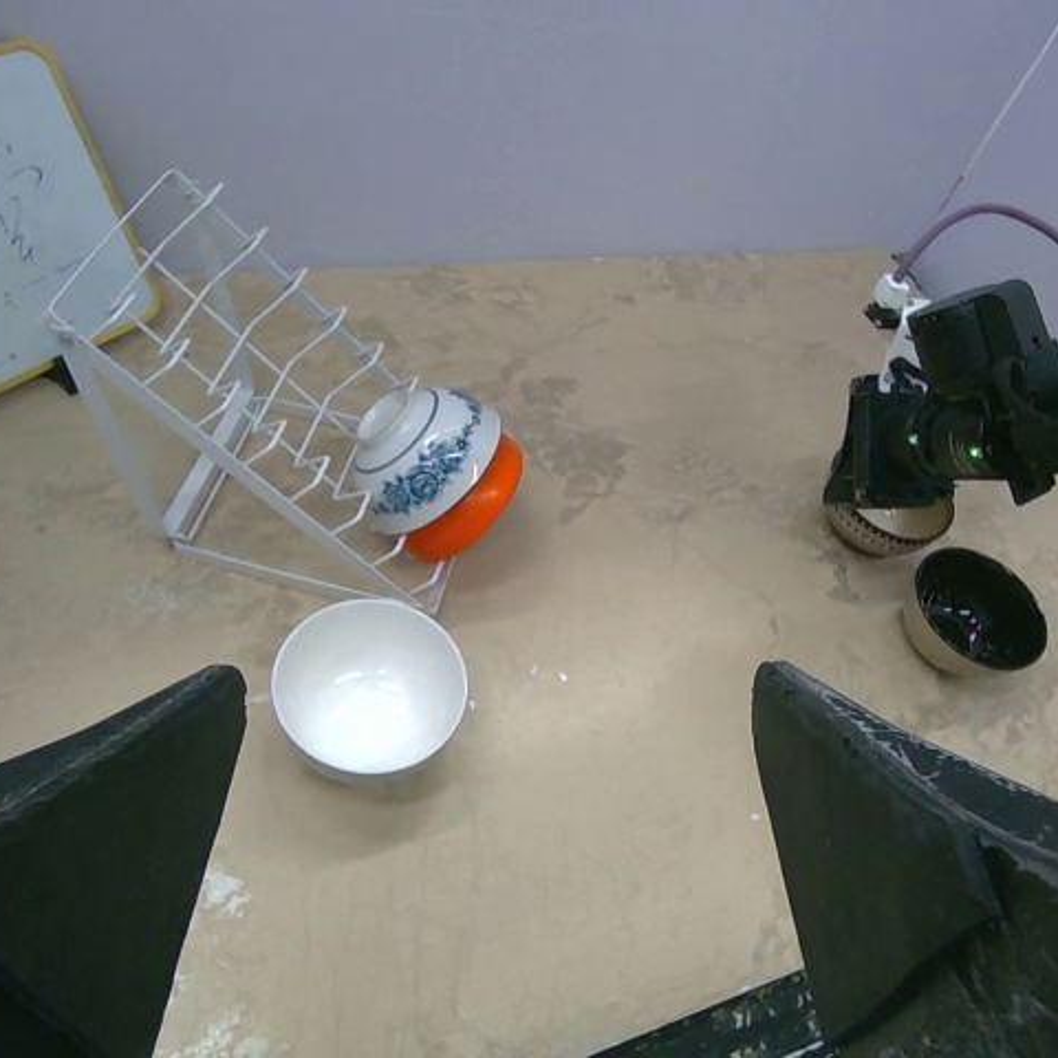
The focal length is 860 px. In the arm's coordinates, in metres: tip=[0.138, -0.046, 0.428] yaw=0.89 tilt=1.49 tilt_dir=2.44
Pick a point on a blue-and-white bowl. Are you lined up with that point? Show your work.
Blue-and-white bowl: at (428, 441)
Where the gripper would land if lowered straight down: (365, 1031)
Offset right in the picture ≈ -0.003 m
Offset up in the picture ≈ 0.319 m
Picture right, in the arm's axes = (cos(yaw), sin(yaw)) = (cos(0.89), sin(0.89)) = (0.629, 0.777)
Picture up, in the arm's axes = (-sin(yaw), cos(yaw)) = (-0.777, 0.629)
Move = offset right × picture right + offset up × picture up = -0.003 × (0.629, 0.777) + 0.319 × (-0.777, 0.629) = (-0.250, 0.198) m
Target = tip + move = (0.138, -0.046) + (-0.250, 0.198) = (-0.112, 0.152) m
Length of the move = √((-0.250)² + 0.198²) = 0.319 m
Lined up (within 0.02 m)? 0.319 ≥ 0.02, so no
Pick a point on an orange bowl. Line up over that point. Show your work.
Orange bowl: at (457, 530)
Where the gripper would land if lowered straight down: (365, 1031)
Offset right in the picture ≈ 0.024 m
Offset up in the picture ≈ 0.288 m
Picture right, in the arm's axes = (cos(yaw), sin(yaw)) = (cos(0.89), sin(0.89)) = (0.629, 0.777)
Picture up, in the arm's axes = (-sin(yaw), cos(yaw)) = (-0.777, 0.629)
Move = offset right × picture right + offset up × picture up = 0.024 × (0.629, 0.777) + 0.288 × (-0.777, 0.629) = (-0.209, 0.200) m
Target = tip + move = (0.138, -0.046) + (-0.209, 0.200) = (-0.071, 0.154) m
Length of the move = √((-0.209)² + 0.200²) = 0.289 m
Lined up already (within 0.02 m)? 0.289 ≥ 0.02, so no
